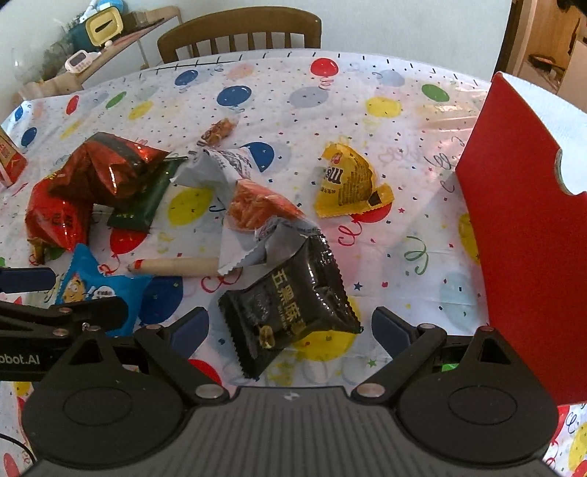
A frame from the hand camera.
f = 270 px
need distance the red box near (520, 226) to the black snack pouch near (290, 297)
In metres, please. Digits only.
0.140

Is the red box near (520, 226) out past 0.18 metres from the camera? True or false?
false

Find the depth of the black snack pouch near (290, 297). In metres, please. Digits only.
0.130

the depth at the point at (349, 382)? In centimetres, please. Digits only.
13.5

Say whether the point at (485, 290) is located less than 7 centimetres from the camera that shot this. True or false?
false

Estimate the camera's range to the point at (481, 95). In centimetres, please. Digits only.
28.0

